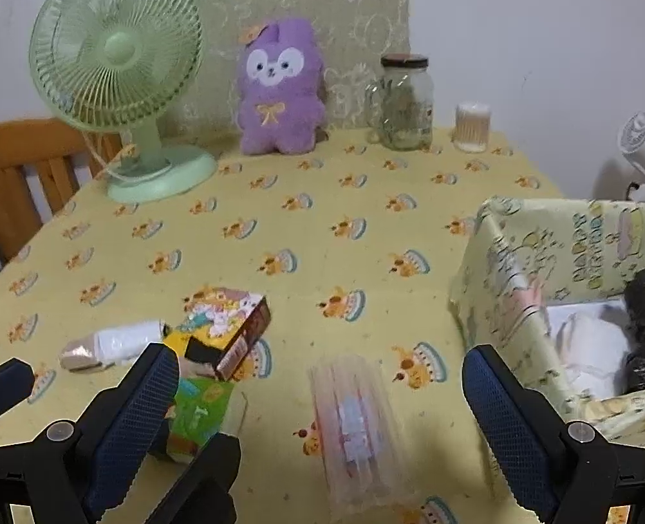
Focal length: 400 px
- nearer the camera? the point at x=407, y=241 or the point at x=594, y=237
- The closer one is the point at x=594, y=237.
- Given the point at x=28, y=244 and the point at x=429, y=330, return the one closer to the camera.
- The closer one is the point at x=429, y=330.
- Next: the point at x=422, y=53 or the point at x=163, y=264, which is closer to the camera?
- The nearer one is the point at x=163, y=264.
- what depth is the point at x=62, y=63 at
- 0.330 m from the camera.
